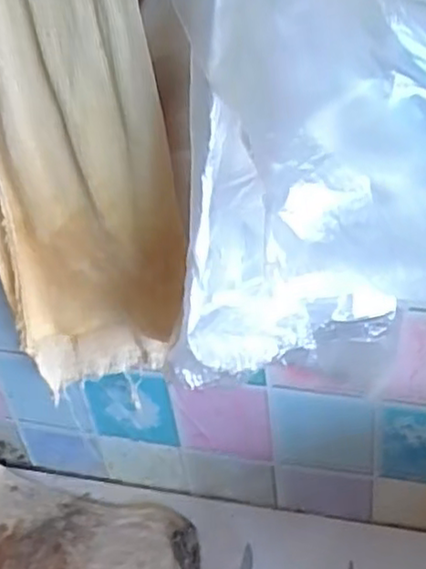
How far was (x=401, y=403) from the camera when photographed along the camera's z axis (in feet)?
1.885

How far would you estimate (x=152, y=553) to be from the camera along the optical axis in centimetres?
68.6

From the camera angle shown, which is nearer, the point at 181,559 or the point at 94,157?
the point at 94,157

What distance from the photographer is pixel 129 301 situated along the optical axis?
0.559 meters

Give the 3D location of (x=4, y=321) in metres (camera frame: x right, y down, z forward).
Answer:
(-0.199, 0.038, 0.694)

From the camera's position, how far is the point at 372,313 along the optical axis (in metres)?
0.480

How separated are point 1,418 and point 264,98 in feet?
1.799

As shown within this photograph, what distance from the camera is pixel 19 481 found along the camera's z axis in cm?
80.0

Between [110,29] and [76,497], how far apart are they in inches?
20.49

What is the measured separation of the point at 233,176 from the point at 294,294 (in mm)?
102

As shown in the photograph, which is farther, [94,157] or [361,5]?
[94,157]

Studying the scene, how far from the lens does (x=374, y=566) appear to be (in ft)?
2.096

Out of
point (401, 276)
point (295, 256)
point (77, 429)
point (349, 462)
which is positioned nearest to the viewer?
point (295, 256)

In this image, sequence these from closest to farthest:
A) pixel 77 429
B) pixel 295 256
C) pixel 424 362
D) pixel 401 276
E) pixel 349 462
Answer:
pixel 295 256, pixel 401 276, pixel 424 362, pixel 349 462, pixel 77 429

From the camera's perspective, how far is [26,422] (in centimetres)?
78.0

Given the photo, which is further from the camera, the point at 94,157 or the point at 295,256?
the point at 94,157

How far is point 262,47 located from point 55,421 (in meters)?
0.520

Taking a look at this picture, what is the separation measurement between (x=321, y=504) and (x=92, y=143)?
422 millimetres

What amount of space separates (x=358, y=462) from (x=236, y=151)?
0.354 metres

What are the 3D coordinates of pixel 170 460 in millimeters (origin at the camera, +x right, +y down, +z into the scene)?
(-45, 190, 735)

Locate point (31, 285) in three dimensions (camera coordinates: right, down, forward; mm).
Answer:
(-145, 3, 581)

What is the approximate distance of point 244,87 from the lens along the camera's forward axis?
1.251 ft

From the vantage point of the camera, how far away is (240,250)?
1.477 feet
